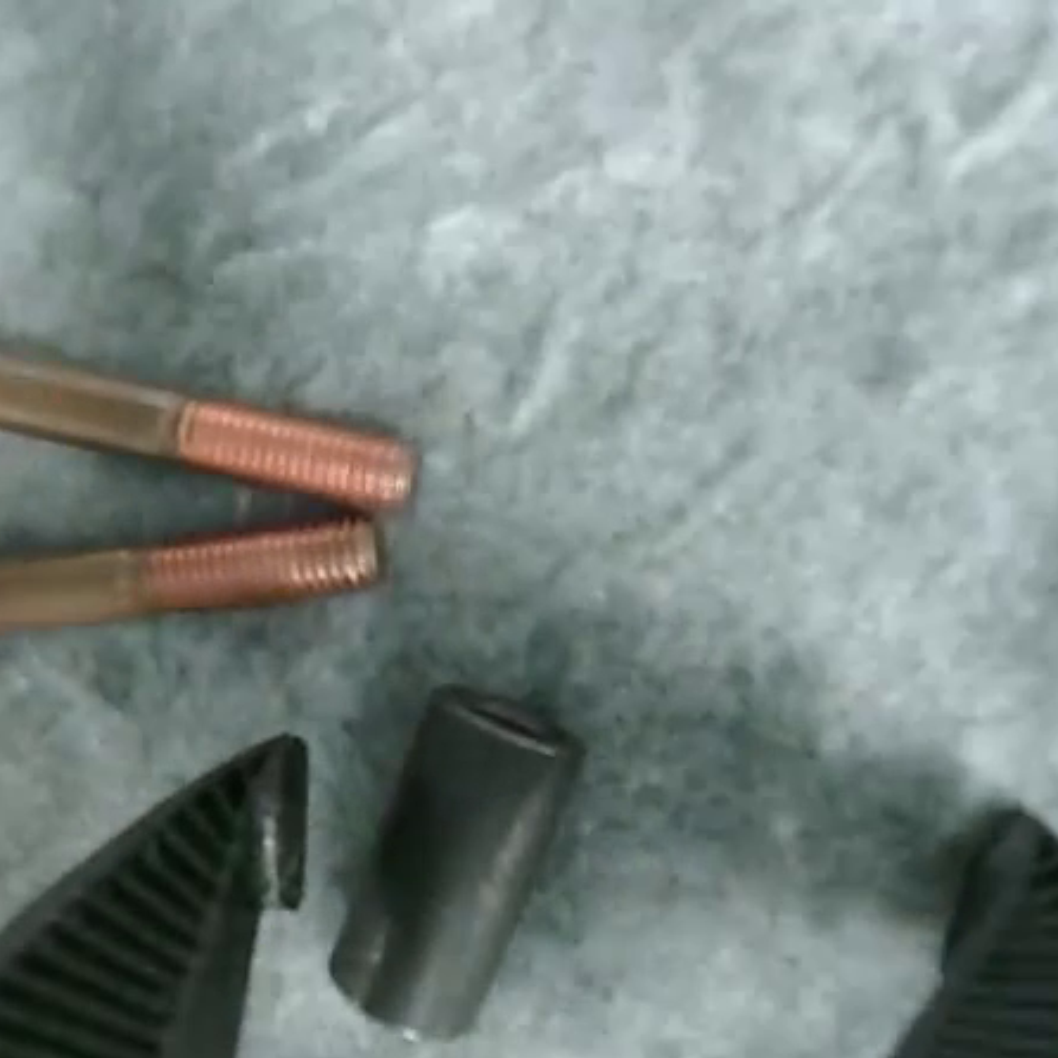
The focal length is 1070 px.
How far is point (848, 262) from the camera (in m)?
0.12
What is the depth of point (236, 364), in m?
0.14
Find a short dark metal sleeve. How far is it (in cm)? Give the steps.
Location: (456, 855)
Opposite edges: (390, 1025), (516, 703)
Size in the image = √((516 − 390)² + (1025 − 703)²) = 346 px
Physical size ≈ 3.9 cm
Distance from the camera = focal length × physical size / size in the image = 1070 × 3.9 / 346 = 12.1 cm
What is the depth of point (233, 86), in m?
0.13
